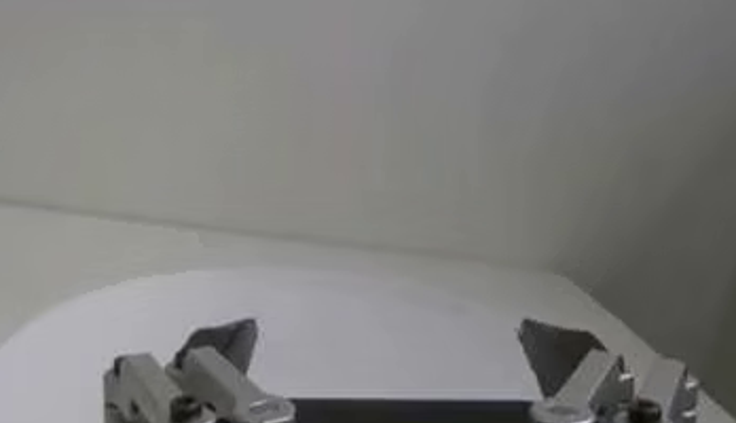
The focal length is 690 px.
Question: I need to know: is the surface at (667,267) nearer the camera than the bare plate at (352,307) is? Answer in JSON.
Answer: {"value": false}

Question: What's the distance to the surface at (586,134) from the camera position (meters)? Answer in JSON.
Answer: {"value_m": 0.662}

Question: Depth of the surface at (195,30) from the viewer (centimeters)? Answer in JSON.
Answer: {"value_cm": 59.8}

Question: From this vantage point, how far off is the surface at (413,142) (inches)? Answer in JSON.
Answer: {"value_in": 25.4}

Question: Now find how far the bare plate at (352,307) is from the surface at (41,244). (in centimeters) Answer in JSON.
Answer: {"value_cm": 25.4}

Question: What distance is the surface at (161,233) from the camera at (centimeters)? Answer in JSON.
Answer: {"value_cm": 61.1}

